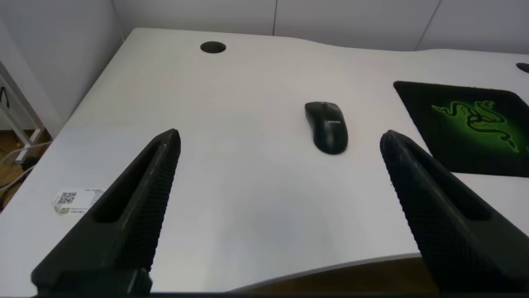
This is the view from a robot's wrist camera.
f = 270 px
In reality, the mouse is 0.053 meters wide.
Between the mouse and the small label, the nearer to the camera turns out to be the small label.
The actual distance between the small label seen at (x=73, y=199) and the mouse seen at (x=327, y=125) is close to 0.356 meters.
